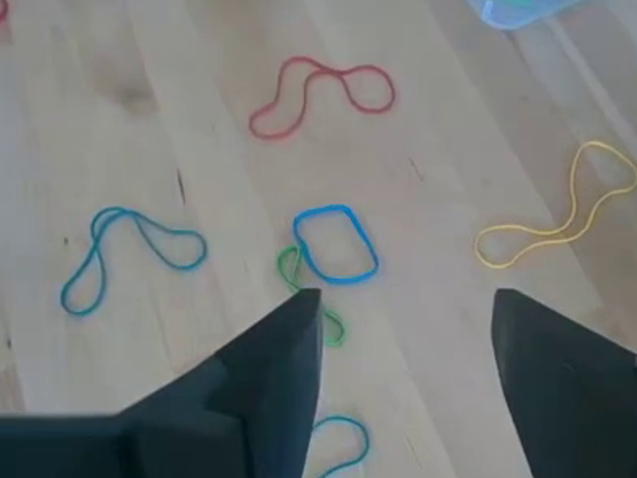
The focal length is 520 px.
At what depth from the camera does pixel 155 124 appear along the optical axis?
40.6 centimetres

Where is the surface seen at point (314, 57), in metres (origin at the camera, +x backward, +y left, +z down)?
(-0.421, 0.003, -0.147)

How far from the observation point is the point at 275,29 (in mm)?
431

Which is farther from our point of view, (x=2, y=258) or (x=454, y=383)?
(x=2, y=258)

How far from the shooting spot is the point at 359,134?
395 millimetres

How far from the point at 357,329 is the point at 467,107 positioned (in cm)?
19.2

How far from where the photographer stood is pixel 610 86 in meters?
0.399

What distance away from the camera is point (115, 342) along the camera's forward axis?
13.86 inches

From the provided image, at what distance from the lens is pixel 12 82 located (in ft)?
1.391

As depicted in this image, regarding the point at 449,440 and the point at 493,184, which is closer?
the point at 449,440

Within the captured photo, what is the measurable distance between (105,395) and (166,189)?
14.6cm

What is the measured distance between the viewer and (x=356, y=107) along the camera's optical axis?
40.4cm

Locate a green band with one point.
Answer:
(333, 329)

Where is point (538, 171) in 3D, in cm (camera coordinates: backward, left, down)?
(-37.8, -16.3, -5.0)

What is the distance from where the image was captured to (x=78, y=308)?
1.184ft

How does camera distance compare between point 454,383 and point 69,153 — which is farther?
point 69,153

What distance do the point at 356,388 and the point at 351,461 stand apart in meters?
0.043

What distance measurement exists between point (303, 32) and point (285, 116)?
81 millimetres

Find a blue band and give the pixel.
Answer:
(335,245)
